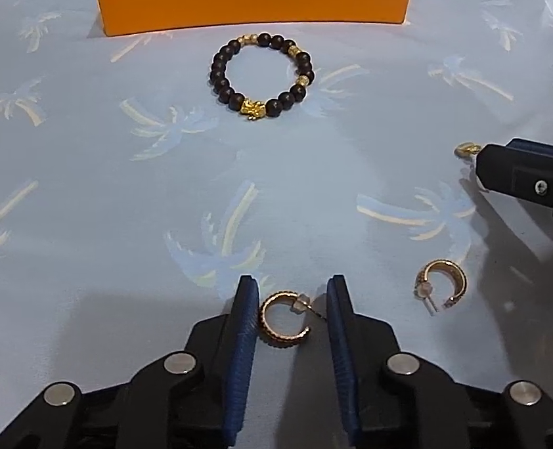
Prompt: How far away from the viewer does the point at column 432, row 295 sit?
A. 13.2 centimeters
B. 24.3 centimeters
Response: A. 13.2 centimeters

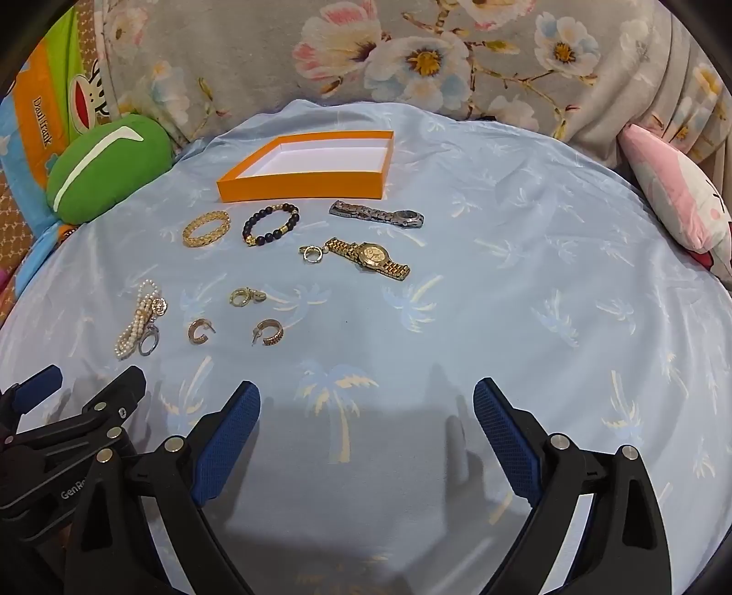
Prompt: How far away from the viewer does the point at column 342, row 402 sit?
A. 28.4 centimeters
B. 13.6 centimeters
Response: B. 13.6 centimeters

